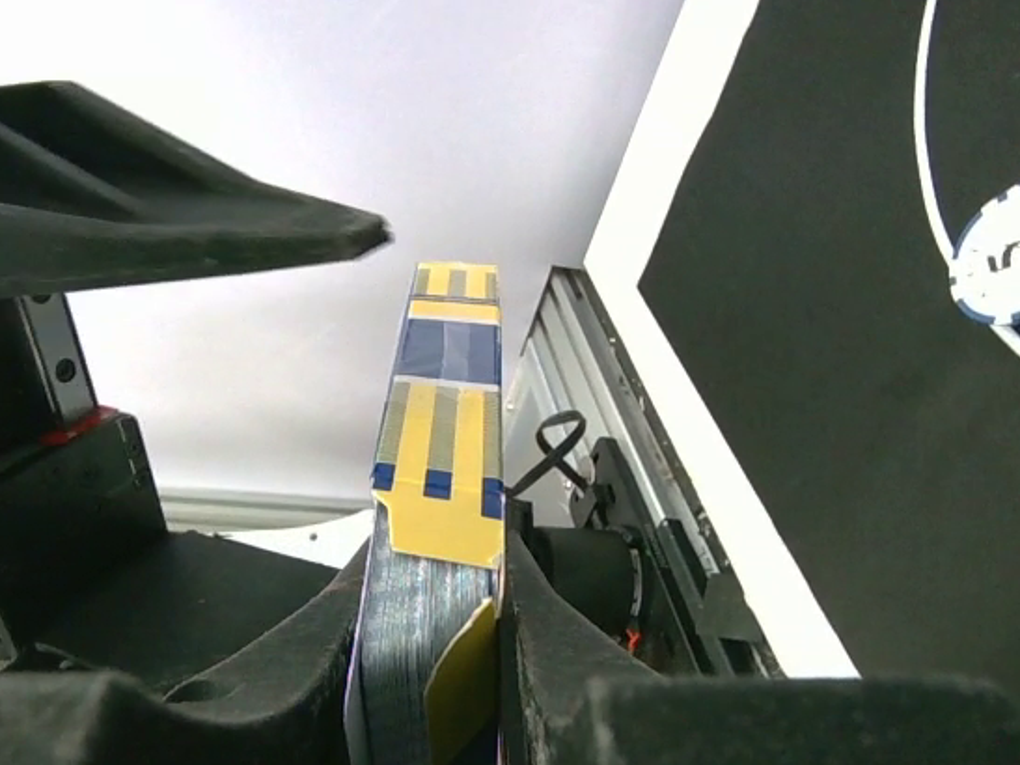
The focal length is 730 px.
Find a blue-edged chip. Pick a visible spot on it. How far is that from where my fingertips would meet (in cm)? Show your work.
Where the fingertips would meet: at (448, 547), depth: about 14.9 cm
Blue-edged chip: at (1009, 267), depth: about 21.1 cm
Ahead = object depth - fingertip depth = 21.1 - 14.9 = 6.2 cm
Right of the fingertips: about 16.1 cm
Down from the fingertips: about -7.3 cm
Straight-line distance = sqrt(ahead^2 + right^2 + down^2) = sqrt(6.2^2 + 16.1^2 + (-7.3)^2) = 18.7 cm
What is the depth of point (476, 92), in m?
0.512
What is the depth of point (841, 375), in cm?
29.4
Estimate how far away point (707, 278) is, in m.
0.395
